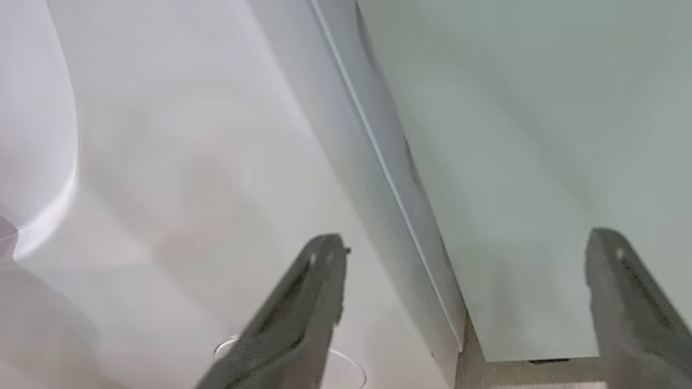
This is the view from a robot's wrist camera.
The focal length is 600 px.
> In terms of distance to the camera, which is greater: the spot at pixel column 111, row 248 or the spot at pixel column 556, row 202?
the spot at pixel column 111, row 248
> How far into the scene is the spot near column 145, row 118, counting from the camera, in m?
0.284 m
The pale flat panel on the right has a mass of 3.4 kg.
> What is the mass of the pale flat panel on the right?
The panel's mass is 3.4 kg.
> Depth check: is the spot at pixel column 524, row 342 in front of the spot at pixel column 543, row 372 from the camera's point of view? Return a boolean.
true
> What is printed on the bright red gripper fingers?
The gripper fingers are grey, not red.
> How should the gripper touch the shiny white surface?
Touch it gently and avoid dragging the fingertips, so the smooth finish isn't scratched.
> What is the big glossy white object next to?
It is next to a flat, pale green panel.
